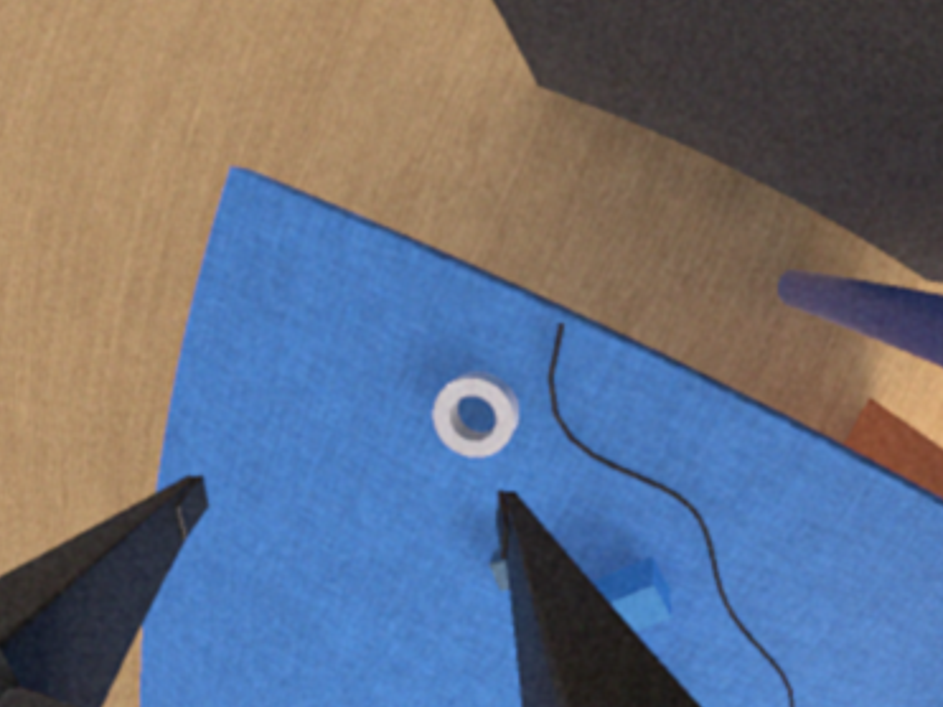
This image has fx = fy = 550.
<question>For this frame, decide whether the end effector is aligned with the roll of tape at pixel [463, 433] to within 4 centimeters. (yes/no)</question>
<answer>no</answer>
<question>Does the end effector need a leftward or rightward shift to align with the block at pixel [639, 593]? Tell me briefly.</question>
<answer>Right for the block at pixel [639, 593].</answer>
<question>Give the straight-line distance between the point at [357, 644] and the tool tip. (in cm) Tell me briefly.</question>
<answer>I'd put it at 37.1 centimeters.</answer>
